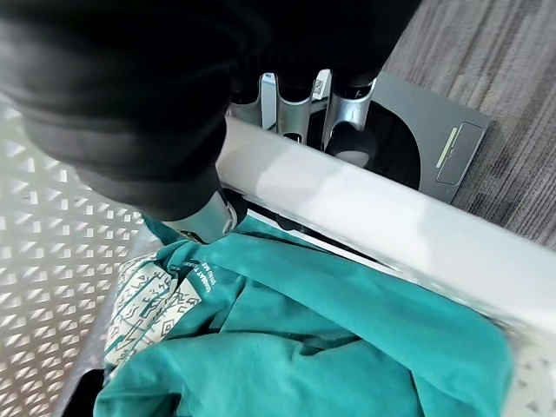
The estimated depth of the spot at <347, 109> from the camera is 11.4 centimetres.
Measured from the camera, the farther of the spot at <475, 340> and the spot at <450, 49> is the spot at <450, 49>.
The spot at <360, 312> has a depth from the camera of 13.4 centimetres.
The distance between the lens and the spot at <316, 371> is 13.0 centimetres.
